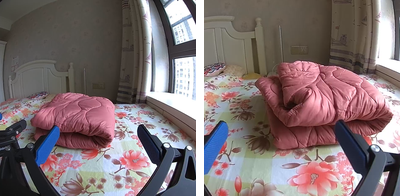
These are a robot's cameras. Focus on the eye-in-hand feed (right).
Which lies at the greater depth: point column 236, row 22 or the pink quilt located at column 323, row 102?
Point column 236, row 22

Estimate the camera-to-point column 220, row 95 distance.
Around 17.4in

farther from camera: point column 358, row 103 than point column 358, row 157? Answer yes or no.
Yes

